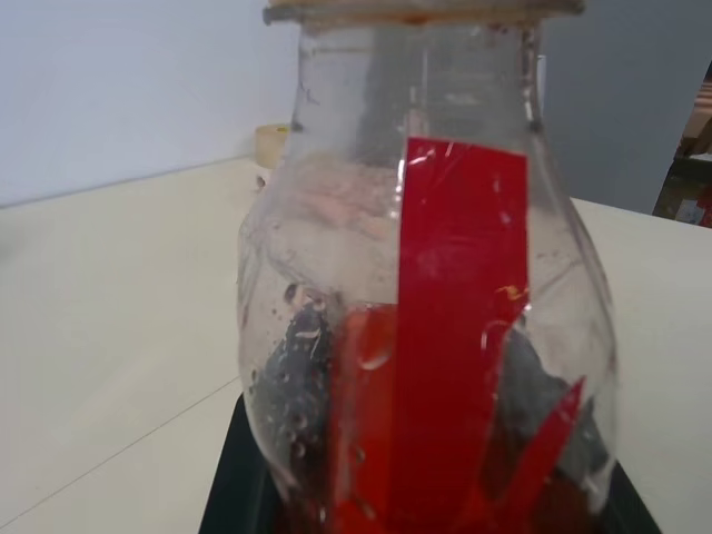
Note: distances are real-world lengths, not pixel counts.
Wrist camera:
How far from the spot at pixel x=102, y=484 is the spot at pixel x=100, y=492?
0.004 m.
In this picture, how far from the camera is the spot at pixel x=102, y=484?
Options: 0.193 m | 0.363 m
0.193 m
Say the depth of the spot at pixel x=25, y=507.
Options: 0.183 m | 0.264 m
0.183 m
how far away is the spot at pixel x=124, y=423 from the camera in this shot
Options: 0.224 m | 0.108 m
0.224 m
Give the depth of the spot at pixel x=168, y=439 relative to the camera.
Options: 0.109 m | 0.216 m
0.216 m
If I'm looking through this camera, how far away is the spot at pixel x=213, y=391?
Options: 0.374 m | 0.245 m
0.245 m
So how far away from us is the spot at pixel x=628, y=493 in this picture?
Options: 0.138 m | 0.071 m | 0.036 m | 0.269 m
0.071 m
